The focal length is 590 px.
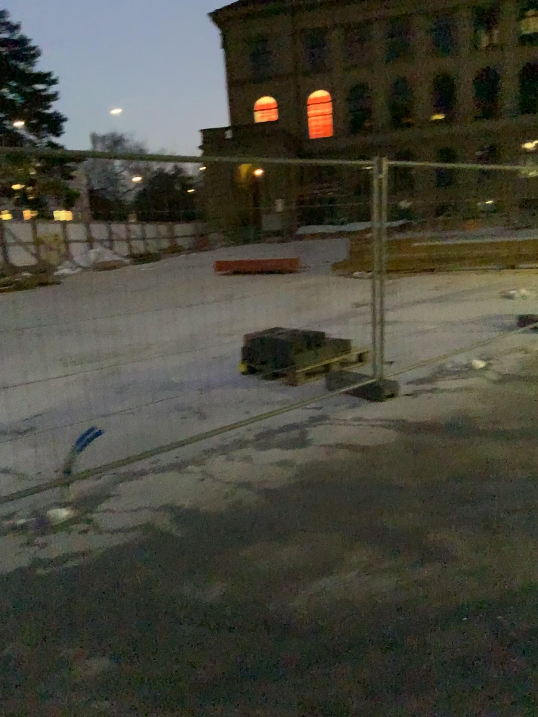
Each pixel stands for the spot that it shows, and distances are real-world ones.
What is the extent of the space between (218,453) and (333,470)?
78 centimetres

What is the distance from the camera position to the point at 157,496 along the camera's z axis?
3391 mm

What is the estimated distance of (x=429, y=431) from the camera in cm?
421

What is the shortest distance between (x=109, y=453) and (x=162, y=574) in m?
1.46

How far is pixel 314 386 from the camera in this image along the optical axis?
4.57 m

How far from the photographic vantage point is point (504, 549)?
2.71 meters

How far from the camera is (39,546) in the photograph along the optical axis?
2.91m

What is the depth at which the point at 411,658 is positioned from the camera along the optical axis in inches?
81.6

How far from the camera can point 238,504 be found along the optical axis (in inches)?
128

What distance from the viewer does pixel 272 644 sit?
2172mm

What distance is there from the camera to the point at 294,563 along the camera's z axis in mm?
2674

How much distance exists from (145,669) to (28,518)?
4.63ft

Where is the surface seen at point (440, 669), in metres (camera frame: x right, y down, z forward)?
(0.59, 1.09, 2.02)

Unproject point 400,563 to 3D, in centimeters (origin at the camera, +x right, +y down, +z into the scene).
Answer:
(59, 95, 264)

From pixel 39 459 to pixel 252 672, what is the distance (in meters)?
2.44

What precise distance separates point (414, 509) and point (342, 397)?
5.60 feet

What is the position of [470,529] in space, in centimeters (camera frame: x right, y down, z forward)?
(99, 87, 289)

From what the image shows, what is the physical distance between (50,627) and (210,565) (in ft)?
2.31
